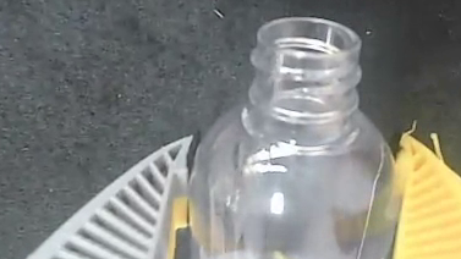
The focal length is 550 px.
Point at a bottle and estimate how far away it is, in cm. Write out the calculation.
Pixel: (294, 198)
Opposite edges: (190, 196), (399, 196)
Span in the image = 399 - 190 = 209 px
Physical span: about 4.5 cm
Distance from the camera = focal length * physical span / span in the image = 550 * 4.5 / 209 = 11.8 cm
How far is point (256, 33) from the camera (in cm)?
16.8
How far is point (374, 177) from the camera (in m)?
0.115
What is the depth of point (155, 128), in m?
0.182
